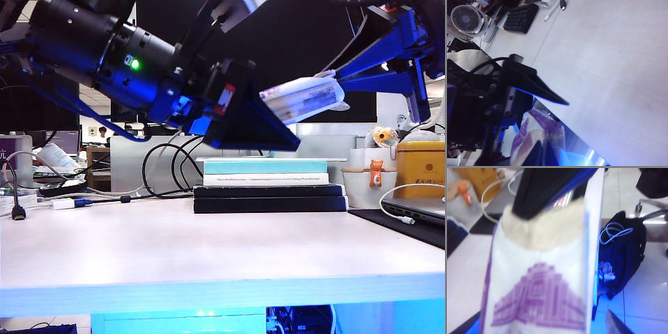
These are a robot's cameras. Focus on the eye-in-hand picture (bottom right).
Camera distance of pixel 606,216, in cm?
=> 153.3 centimeters from the camera.
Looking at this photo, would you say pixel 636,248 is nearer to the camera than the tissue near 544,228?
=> No.
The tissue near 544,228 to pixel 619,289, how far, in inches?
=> About 36.6 inches apart.
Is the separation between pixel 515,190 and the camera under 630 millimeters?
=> Yes.
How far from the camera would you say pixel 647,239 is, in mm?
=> Roughly 1229 millimeters from the viewpoint.
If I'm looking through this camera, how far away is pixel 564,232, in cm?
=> It's roughly 7.1 centimeters from the lens.
